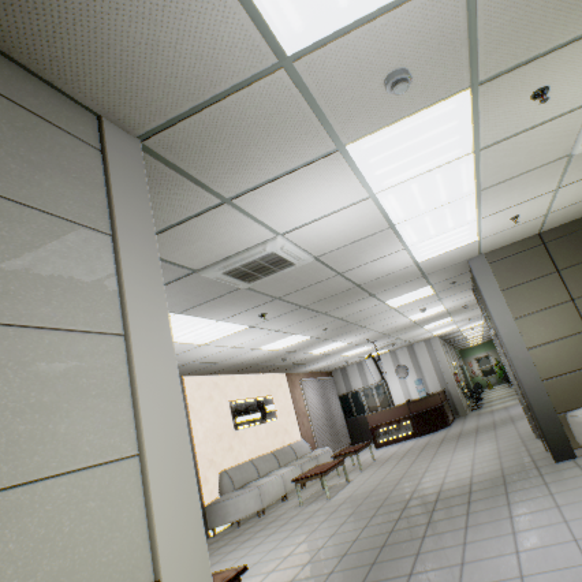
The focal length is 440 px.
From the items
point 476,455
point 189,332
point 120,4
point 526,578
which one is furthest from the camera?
point 476,455

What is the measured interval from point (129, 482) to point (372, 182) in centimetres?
292

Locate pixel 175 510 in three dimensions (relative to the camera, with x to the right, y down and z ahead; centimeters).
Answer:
(-45, 86, 189)

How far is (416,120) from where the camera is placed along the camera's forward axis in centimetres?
301

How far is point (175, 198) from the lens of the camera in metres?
3.23

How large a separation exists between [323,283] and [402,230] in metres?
1.65

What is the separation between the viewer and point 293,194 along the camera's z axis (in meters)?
3.61

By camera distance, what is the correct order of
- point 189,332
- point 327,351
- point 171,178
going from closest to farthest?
point 171,178 → point 189,332 → point 327,351

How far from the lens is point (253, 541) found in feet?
26.0

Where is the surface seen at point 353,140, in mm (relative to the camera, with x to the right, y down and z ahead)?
(458, -1106, 3053)

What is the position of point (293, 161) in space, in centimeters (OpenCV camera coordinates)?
(2, -96, 314)

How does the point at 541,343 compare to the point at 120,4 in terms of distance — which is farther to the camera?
the point at 541,343

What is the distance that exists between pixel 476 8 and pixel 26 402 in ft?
8.87

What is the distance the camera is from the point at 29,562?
1374 mm

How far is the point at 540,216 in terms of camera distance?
6112mm

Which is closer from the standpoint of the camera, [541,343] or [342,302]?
[541,343]

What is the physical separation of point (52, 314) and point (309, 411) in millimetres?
15339

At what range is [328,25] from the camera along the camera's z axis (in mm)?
2039

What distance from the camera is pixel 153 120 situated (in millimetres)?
2411

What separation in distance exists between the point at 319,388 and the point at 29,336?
16.8 metres

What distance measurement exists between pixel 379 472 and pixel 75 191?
34.6ft

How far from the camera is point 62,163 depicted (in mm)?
1971

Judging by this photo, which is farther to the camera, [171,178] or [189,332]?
[189,332]
